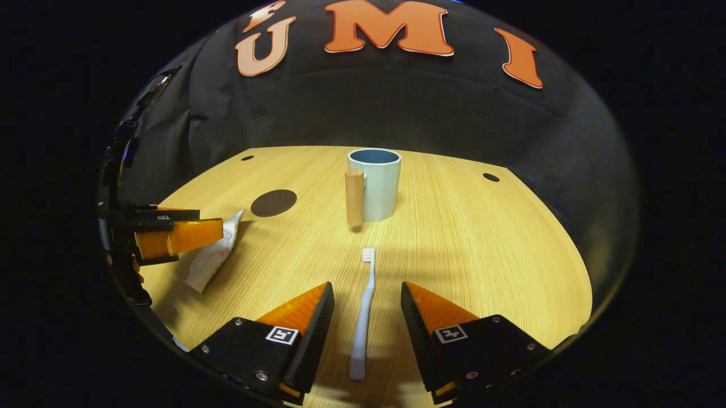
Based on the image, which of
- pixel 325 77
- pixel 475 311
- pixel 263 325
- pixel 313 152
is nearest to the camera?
pixel 263 325

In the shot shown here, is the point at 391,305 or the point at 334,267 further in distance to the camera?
the point at 334,267

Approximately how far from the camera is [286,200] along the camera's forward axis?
322 mm

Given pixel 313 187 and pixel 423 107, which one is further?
pixel 423 107

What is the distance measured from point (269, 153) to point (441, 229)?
2.036 feet

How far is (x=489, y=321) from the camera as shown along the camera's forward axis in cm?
6.0

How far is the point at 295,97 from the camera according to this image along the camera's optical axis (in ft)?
1.508

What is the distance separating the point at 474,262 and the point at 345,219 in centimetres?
20.4

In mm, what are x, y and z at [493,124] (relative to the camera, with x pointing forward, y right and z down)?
(390, 394, -293)

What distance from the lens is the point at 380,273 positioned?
0.648 feet

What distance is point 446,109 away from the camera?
0.409 m

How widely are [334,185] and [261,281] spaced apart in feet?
0.828

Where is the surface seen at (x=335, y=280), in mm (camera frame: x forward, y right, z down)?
(189, -32, 91)

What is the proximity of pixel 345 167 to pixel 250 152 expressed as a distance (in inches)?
19.45

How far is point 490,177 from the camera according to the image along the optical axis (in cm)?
41.8

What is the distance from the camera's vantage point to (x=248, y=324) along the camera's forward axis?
0.062 meters

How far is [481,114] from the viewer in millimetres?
380

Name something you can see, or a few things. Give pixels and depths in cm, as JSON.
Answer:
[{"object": "desktop", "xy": [482, 250], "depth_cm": 21.8}, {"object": "white toothbrush", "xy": [363, 309], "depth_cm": 15.5}, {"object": "toothpaste", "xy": [212, 254], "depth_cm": 17.9}, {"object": "cup", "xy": [378, 184], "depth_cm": 23.7}]
